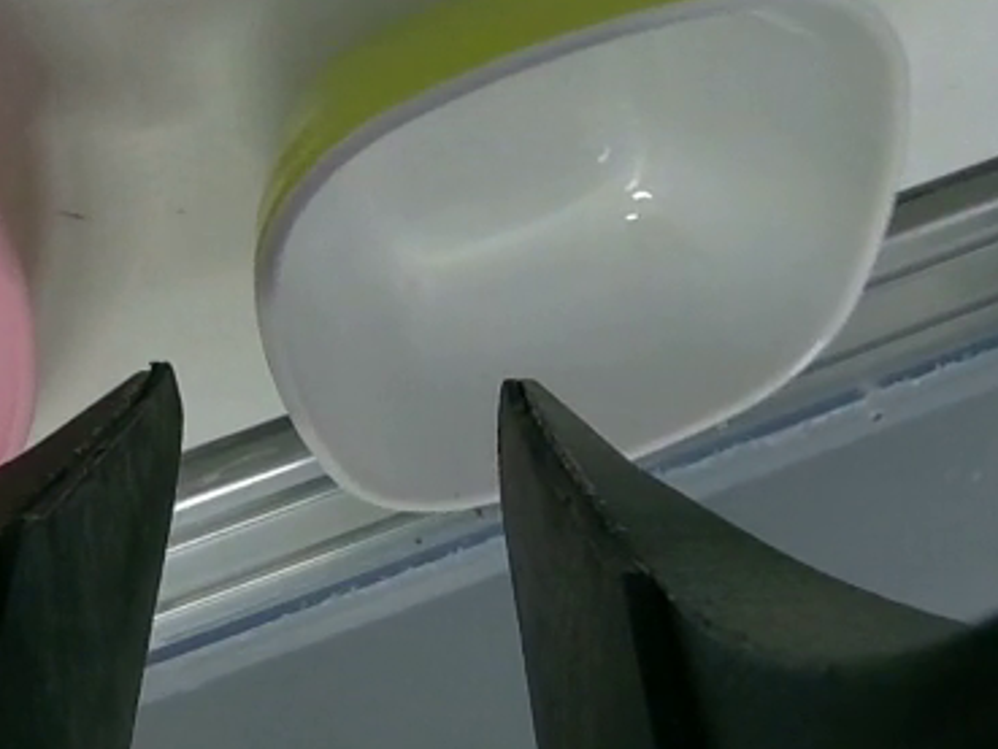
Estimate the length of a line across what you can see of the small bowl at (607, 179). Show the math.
True size ≈ 10.0 cm
Edges: (260, 316), (903, 116)
Size in the image = √((903 − 260)² + (316 − 116)²) = 673 px
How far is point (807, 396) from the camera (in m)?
0.30
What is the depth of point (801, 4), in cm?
14.0
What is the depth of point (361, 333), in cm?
22.0
